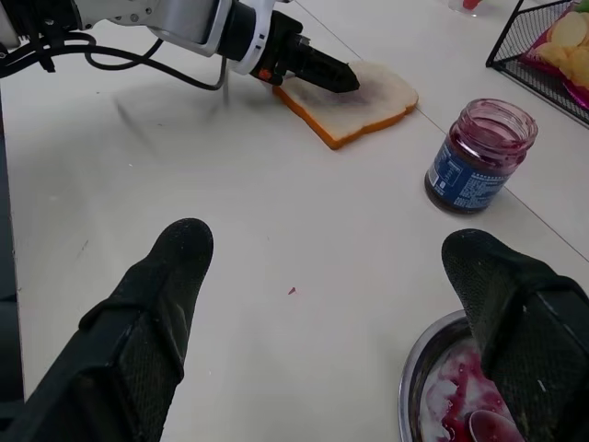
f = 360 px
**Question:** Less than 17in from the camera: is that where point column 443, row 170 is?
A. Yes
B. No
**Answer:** A

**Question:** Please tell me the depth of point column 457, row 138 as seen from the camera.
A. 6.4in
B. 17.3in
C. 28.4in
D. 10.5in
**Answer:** D

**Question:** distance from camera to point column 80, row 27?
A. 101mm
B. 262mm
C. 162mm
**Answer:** B

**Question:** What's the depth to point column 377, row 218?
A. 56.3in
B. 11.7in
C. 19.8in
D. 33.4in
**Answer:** B

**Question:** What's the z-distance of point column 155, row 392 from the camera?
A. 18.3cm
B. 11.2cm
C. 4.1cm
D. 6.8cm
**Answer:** D

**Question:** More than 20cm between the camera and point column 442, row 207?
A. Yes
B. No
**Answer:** A

